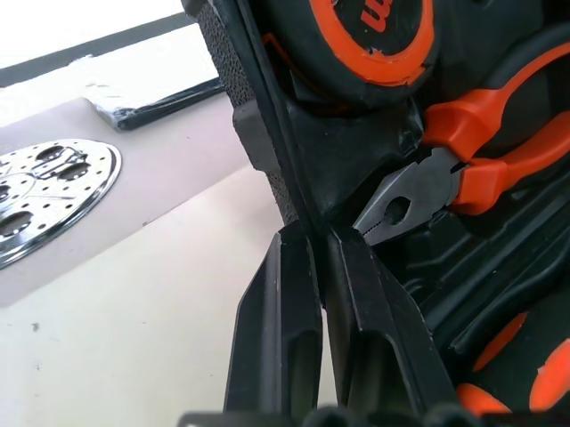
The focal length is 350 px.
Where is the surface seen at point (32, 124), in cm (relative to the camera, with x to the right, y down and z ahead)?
(-30.2, -10.7, 41.8)

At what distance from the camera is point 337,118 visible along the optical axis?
0.102m

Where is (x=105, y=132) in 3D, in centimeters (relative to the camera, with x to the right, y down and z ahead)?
(-18.7, -8.6, 36.6)

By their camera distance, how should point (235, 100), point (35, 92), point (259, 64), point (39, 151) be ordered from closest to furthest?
point (259, 64) < point (235, 100) < point (39, 151) < point (35, 92)

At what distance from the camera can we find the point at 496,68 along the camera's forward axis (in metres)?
0.122

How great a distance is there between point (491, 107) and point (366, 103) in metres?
0.054

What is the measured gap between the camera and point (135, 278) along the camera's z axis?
196 mm

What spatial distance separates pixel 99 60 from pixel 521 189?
0.621 metres

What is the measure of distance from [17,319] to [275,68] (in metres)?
0.202

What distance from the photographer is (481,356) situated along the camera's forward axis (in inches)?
4.44

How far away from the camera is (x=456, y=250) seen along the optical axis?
0.420 ft

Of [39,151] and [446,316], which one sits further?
[39,151]

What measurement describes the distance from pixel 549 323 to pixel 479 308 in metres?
0.020

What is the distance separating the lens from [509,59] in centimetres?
12.2

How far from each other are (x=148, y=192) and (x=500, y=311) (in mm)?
237

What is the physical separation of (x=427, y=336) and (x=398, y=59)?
2.87 inches

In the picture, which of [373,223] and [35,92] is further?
[35,92]

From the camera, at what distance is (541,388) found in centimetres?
9.7

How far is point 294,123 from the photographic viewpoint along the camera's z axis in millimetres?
94

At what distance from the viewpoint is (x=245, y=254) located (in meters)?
0.187

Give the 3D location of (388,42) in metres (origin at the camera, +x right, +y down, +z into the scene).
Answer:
(0.028, -0.046, 0.093)

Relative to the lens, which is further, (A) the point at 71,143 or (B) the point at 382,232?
(A) the point at 71,143

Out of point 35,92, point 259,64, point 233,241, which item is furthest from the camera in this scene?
point 35,92
